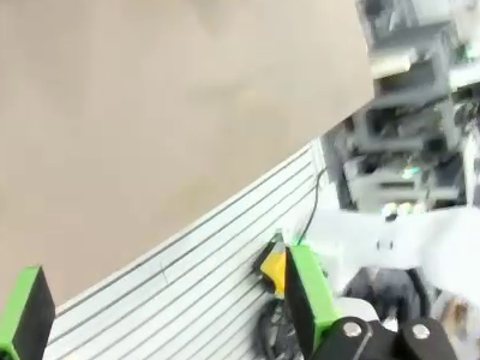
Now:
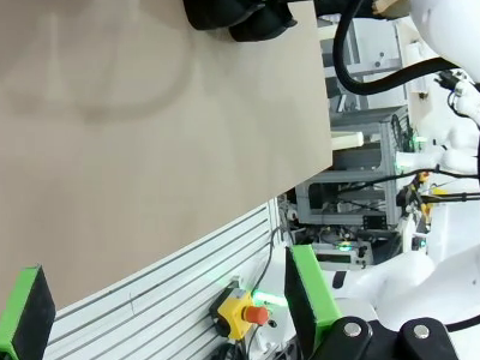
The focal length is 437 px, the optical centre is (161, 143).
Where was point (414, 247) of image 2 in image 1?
[476, 170]
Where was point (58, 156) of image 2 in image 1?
[34, 150]
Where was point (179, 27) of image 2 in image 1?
out of view
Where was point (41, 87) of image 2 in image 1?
[3, 81]
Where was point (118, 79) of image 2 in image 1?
[94, 53]
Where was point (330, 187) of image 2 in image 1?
[388, 112]
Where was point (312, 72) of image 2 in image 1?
[335, 0]
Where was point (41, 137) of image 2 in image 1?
[12, 135]
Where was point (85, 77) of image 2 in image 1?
[54, 59]
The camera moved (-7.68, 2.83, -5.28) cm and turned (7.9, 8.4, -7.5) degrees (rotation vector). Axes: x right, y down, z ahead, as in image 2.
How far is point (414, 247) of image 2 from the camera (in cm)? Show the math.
Same point in image 1: (476, 170)
Lens distortion: too large to triangulate
Estimated depth ≈ 229.8 cm
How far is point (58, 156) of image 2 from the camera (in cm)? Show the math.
Same point in image 1: (34, 150)
Lens distortion: small
With the camera's turn undone = (34, 150) rotated by (-7.9, -8.4, 7.5) degrees = (-45, 191)
Disparity in x = -45 − 58 = -103 px
Pixels from centre = -45 − 161 = -206 px
Depth = (focal length × move right − pixels from centre × move ahead) ÷ disparity = (437 × (-7.68) − (-206) × (-5.28)) ÷ (-103) = (-3356.16 − 1087.68) ÷ (-103) = -4443.84 ÷ (-103) = 43.1 cm
